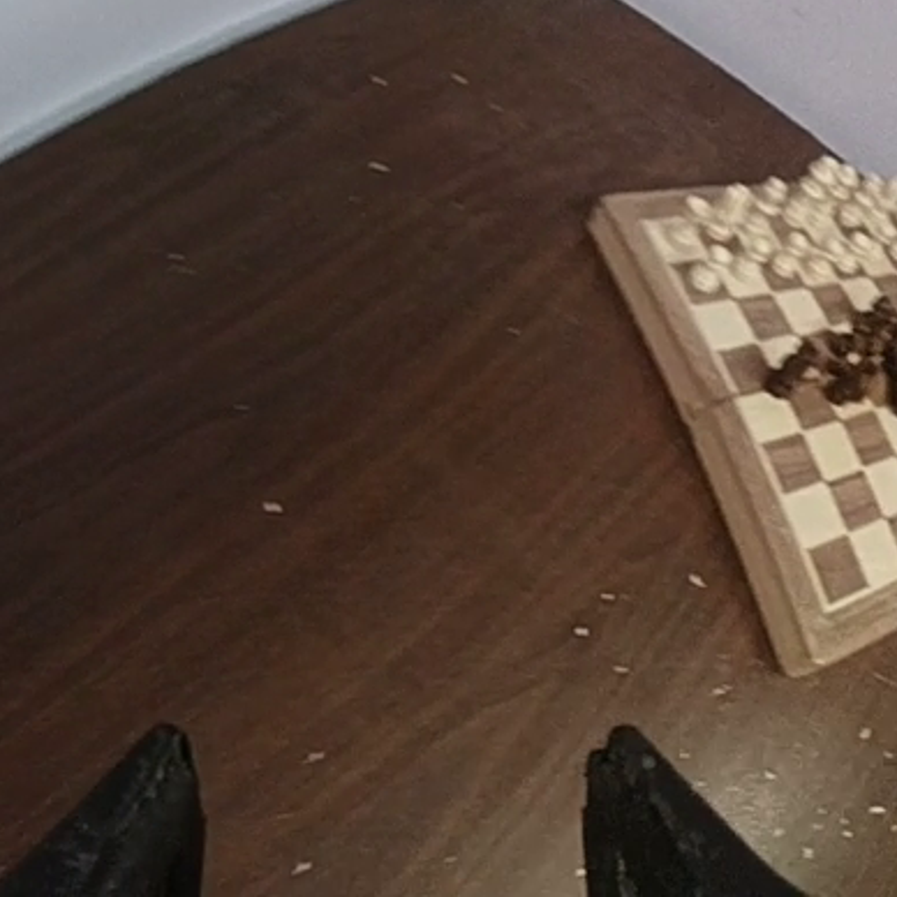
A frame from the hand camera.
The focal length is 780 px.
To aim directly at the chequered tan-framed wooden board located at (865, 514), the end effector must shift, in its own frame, down.
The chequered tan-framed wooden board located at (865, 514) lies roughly 35.8 centimetres from the fingertips.
